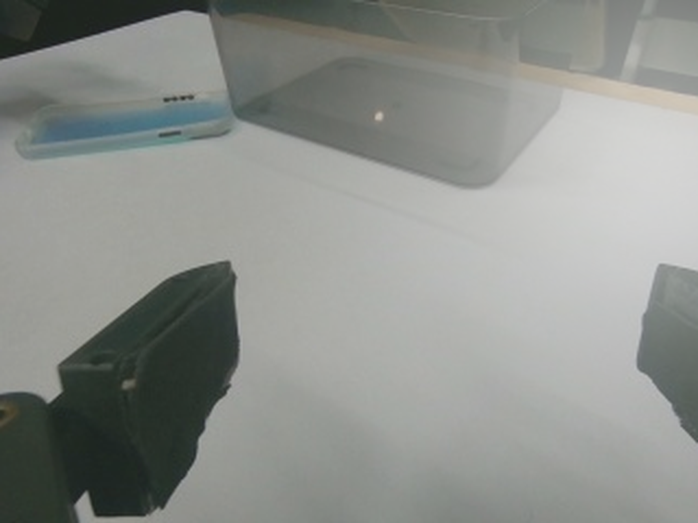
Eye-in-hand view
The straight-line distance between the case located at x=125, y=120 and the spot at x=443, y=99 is 26.1 centimeters.
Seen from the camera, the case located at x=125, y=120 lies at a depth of 38.7 centimeters.
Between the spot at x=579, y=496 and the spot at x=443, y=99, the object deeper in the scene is the spot at x=443, y=99.
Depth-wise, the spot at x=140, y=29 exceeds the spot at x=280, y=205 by 30.8 centimeters.
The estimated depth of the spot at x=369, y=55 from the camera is 27.3 centimeters.
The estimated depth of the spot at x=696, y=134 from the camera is 32.5 centimeters.
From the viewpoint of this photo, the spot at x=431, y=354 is 19.7 centimeters away.
